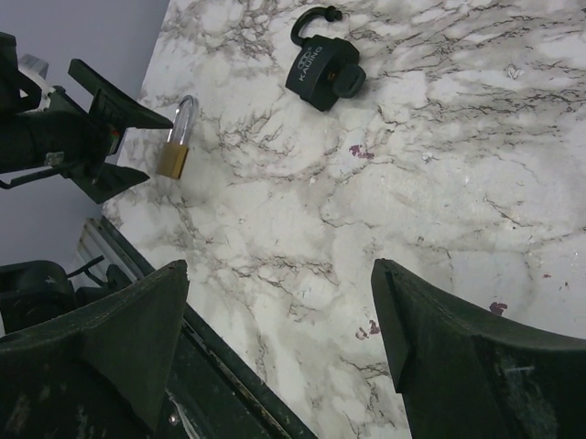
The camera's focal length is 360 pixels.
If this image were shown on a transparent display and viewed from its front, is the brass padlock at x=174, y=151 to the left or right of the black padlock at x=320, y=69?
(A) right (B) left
B
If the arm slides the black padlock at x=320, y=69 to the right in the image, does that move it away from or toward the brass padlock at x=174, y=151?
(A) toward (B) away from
B
